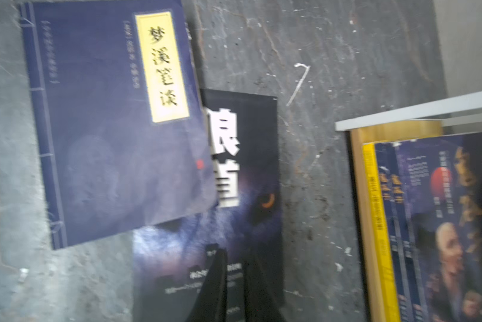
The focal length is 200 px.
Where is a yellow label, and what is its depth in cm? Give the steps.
Pixel: (163, 72)
Edge pixels: (153, 13), (171, 120)
Size in the image = sqrt((171 - 153)^2 + (120 - 13)^2) = 109 px
Physical size: about 9.0 cm
Distance from the camera = focal length * physical size / size in the image = 200 * 9.0 / 109 = 16.5 cm
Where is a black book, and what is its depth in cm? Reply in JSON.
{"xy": [249, 181], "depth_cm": 21.0}
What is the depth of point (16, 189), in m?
0.153
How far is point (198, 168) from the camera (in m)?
0.175
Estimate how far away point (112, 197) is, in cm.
15.8
